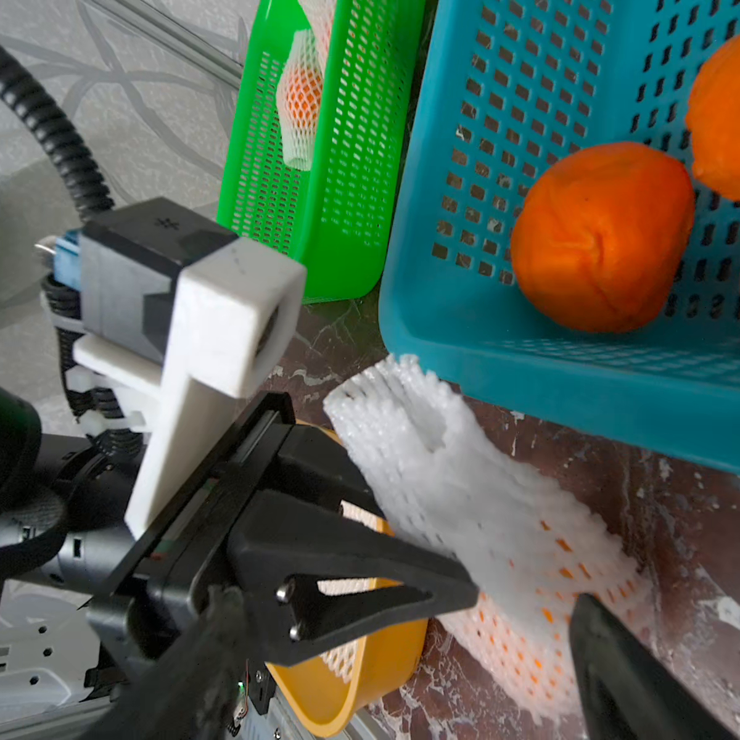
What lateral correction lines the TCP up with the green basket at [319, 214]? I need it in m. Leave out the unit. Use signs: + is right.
-0.062

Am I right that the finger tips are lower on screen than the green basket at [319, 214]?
yes

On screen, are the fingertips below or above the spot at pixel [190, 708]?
above

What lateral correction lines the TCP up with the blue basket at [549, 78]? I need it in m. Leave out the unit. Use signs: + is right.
0.074

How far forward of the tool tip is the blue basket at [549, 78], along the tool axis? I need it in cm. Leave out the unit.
19.4

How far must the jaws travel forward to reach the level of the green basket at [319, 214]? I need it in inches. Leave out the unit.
9.9

